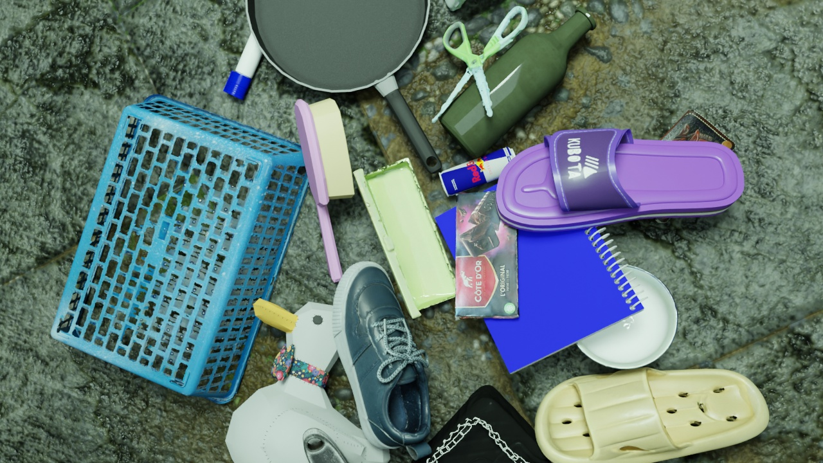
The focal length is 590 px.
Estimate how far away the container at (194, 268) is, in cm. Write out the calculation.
Edge pixels: (227, 118), (139, 376)
Actual span across the line of sight: about 34.8 cm
Span in pixels = sqrt((227 - 139)^2 + (376 - 118)^2) = 273 px
Depth = focal length * actual span / span in pixels = 590 * 34.8 / 273 = 75.2 cm
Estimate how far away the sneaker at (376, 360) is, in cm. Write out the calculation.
Edge pixels: (353, 264), (415, 459)
Actual span across the line of sight: about 24.2 cm
Span in pixels = sqrt((415 - 353)^2 + (459 - 264)^2) = 205 px
Depth = focal length * actual span / span in pixels = 590 * 24.2 / 205 = 69.6 cm
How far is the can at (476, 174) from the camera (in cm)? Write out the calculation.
Edge pixels: (441, 184), (514, 156)
Actual span across the line of sight: about 9.6 cm
Span in pixels = sqrt((514 - 441)^2 + (184 - 156)^2) = 78 px
Depth = focal length * actual span / span in pixels = 590 * 9.6 / 78 = 72.6 cm
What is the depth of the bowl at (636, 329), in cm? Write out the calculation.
Edge pixels: (656, 278), (603, 365)
Actual span across the line of sight: about 11.9 cm
Span in pixels = sqrt((656 - 603)^2 + (365 - 278)^2) = 102 px
Depth = focal length * actual span / span in pixels = 590 * 11.9 / 102 = 68.8 cm
